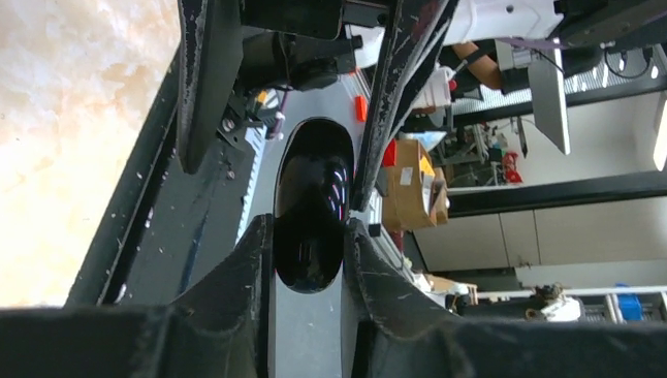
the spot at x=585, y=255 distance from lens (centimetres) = 435.9
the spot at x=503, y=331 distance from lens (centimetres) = 4.1
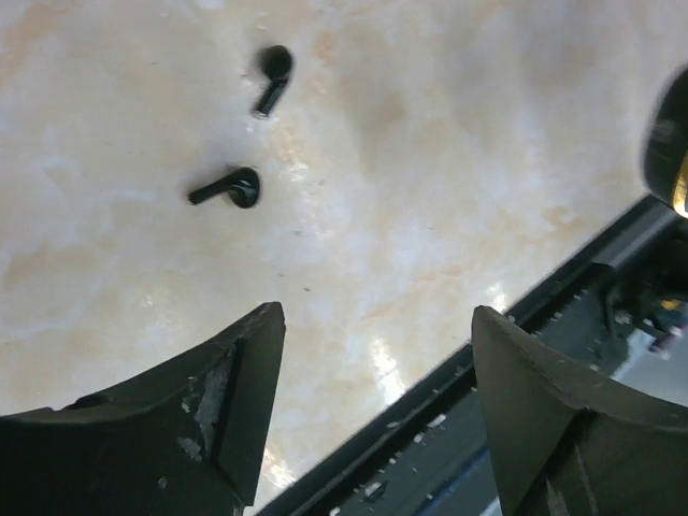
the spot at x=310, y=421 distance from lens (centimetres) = 27.0
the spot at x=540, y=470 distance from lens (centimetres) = 8.2
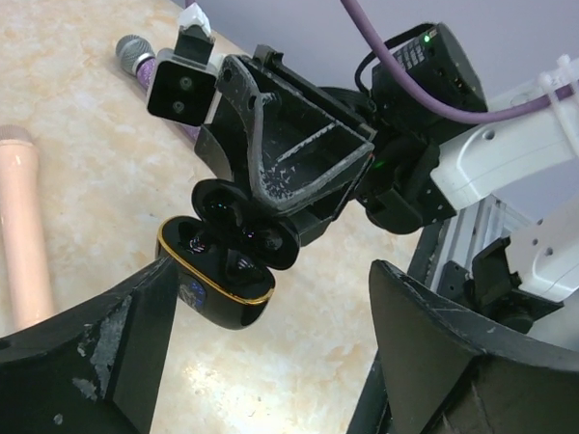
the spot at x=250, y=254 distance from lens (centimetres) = 16.9
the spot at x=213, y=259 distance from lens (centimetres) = 16.3
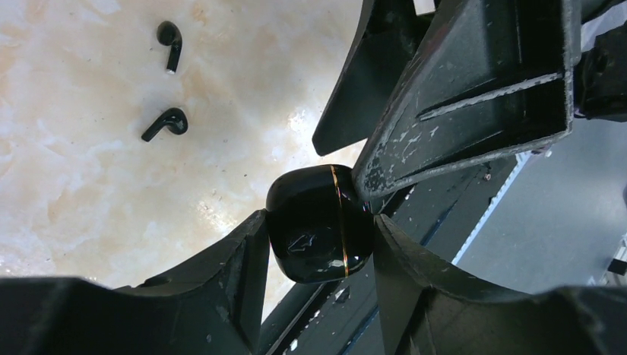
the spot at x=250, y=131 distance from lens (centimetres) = 25.8
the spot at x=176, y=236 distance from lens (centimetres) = 24.4
